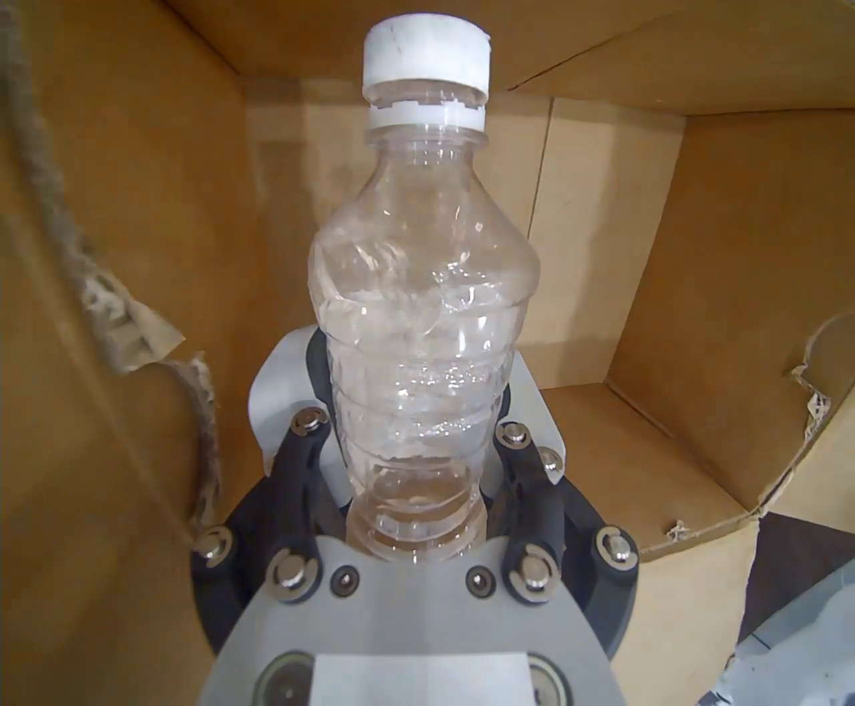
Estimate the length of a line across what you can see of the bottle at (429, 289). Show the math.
Physical span ≈ 5.6 cm
Edges: (309, 264), (525, 310)
Span in the image = √((525 - 309)² + (310 - 264)²) = 221 px
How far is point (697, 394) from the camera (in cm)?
21.8
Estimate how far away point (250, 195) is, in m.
0.17
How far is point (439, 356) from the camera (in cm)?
7.6
